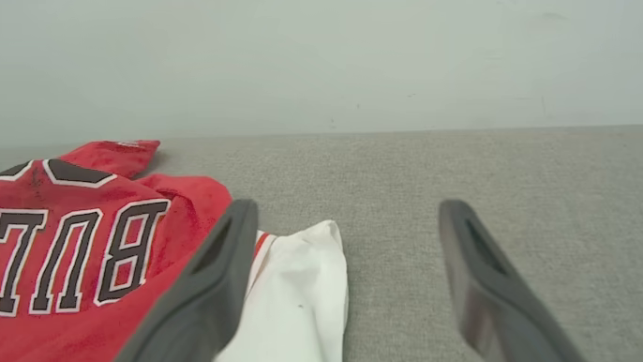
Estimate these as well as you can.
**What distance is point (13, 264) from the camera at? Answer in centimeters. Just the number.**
26.8

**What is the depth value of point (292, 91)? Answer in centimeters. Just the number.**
62.6

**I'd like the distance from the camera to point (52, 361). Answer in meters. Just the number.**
0.232

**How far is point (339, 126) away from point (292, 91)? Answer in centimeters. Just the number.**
7.9

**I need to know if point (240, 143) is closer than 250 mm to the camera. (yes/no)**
No

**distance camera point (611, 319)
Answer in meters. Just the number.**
0.219

